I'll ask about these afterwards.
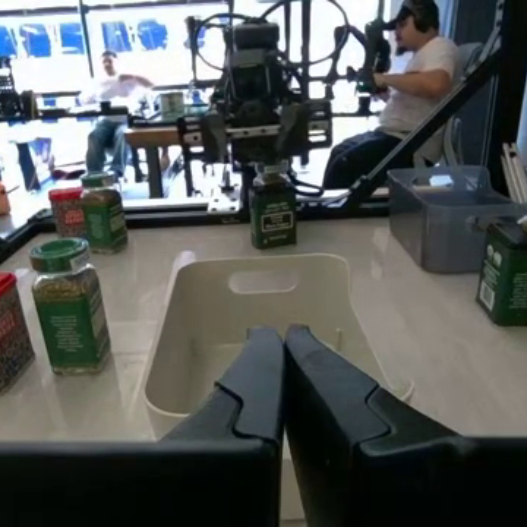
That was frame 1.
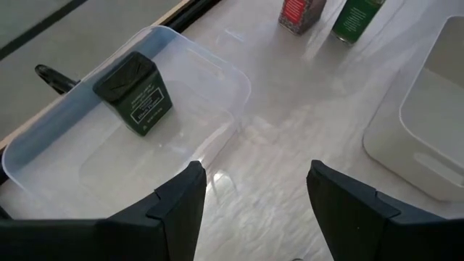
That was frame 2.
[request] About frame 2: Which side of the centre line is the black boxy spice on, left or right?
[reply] left
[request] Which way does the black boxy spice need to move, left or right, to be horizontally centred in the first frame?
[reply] left
